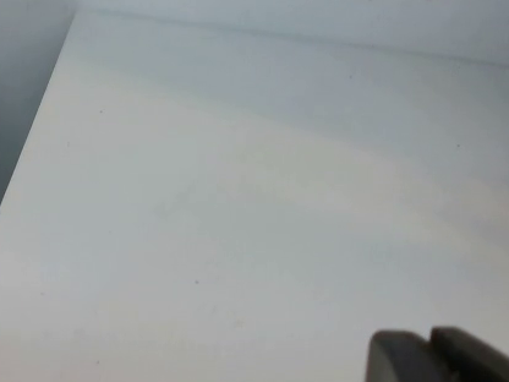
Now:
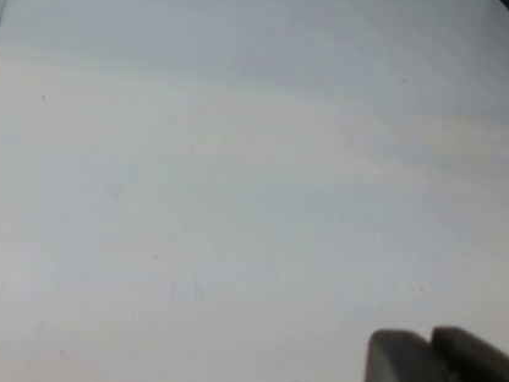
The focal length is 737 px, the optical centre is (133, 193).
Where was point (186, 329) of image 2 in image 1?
[221, 359]
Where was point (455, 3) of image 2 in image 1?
out of view
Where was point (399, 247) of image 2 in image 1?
[441, 310]
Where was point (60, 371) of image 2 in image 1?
[93, 380]
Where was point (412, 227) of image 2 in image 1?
[456, 291]
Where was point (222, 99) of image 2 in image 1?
[276, 139]
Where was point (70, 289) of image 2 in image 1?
[110, 302]
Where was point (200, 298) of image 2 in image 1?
[237, 329]
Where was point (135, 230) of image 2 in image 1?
[179, 254]
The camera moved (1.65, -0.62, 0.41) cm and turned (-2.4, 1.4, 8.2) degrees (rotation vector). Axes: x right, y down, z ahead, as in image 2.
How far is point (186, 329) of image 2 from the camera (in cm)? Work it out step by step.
Same point in image 1: (221, 359)
Lens distortion: small
With the camera's turn undone = (221, 359) rotated by (2.4, -1.4, -8.2) degrees = (223, 314)
Parallax in x = 223 − 186 = 37 px
Pixels from centre = 223 − 133 = 90 px
Depth = (focal length × move right − pixels from centre × move ahead) ÷ parallax = (737 × 1.65 − 90 × 0.41) ÷ 37 = (1216.05 − 36.9) ÷ 37 = 1179.15 ÷ 37 = 31.9 cm
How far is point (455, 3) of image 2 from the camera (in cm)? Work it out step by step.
Same point in image 1: out of view, so can't triangulate
Depth ≈ 57.6 cm
